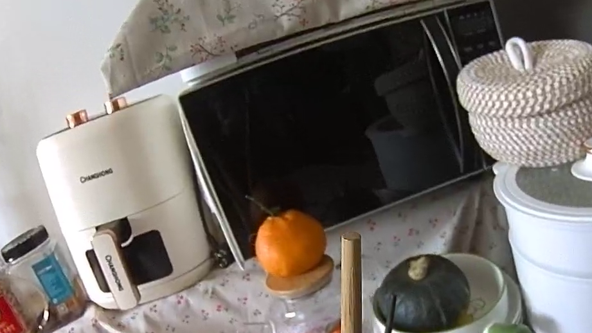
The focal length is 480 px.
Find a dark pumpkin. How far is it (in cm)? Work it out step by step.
Location: (430, 287)
Edge pixels: (376, 293), (470, 293)
Span in the image = 470 - 376 = 94 px
Real span ≈ 10.4 cm
Depth = focal length × real span / span in the image = 480 × 10.4 / 94 = 53.1 cm
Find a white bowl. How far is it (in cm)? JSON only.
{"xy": [490, 305], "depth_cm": 50.1}
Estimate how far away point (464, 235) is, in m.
0.751
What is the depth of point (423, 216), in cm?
73.8
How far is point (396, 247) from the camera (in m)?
0.742
